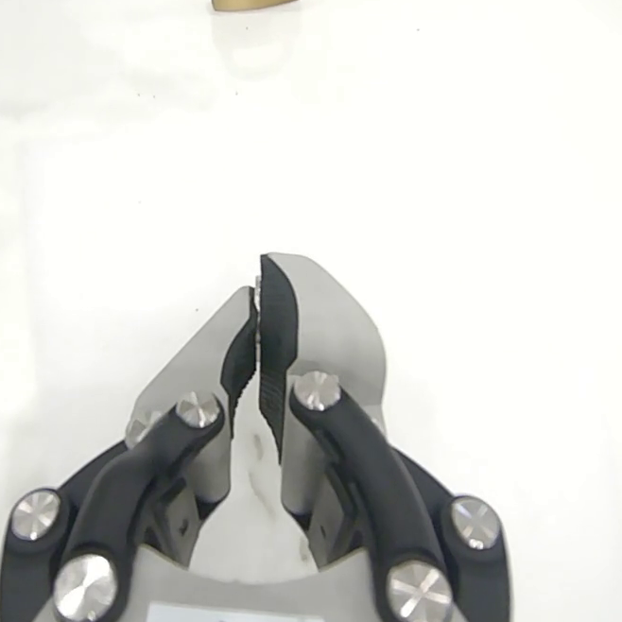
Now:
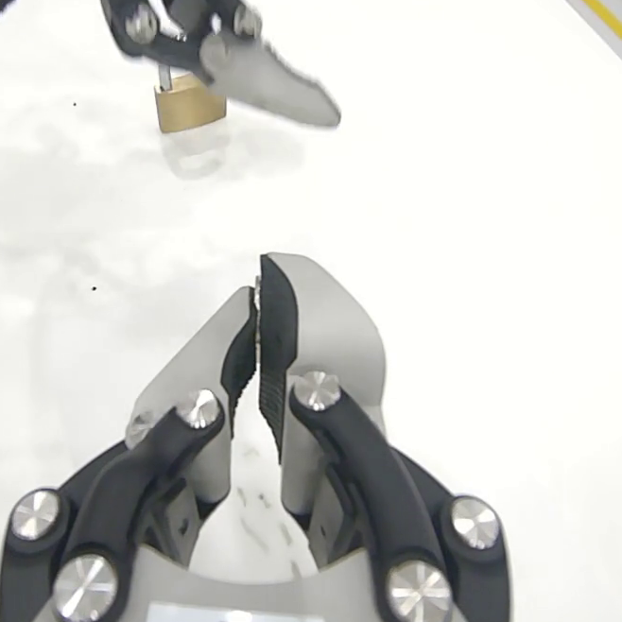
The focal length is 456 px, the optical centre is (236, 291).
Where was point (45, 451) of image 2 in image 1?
[32, 422]
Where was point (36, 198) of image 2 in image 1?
[43, 95]
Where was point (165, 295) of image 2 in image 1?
[196, 244]
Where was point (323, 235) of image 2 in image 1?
[400, 191]
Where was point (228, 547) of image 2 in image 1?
[241, 559]
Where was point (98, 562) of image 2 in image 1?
on the gripper
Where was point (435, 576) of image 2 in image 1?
on the gripper
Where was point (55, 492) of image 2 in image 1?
on the gripper
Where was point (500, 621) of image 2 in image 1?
on the gripper
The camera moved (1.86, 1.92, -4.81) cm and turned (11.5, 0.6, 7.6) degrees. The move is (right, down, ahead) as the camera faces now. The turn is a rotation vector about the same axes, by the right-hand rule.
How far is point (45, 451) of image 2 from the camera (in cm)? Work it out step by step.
Match in image 1: (32, 422)
Lens distortion: small
Without the rotation = (32, 422) rotated by (-11.5, -0.6, -7.6) degrees = (35, 559)
Disparity in y = 559 − 451 = 108 px
Pixels from centre = 559 − 291 = 268 px
Depth = (focal length × move down − pixels from centre × move ahead) / disparity = (456 × 1.92 − 268 × (-4.81)) / 108 = (875.52 − (-1289.08)) / 108 = 2164.6 / 108 = 20.0 cm
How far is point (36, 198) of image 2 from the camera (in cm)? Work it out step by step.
Match in image 1: (43, 95)
Lens distortion: too large to triangulate
Estimated depth ≈ 26.4 cm
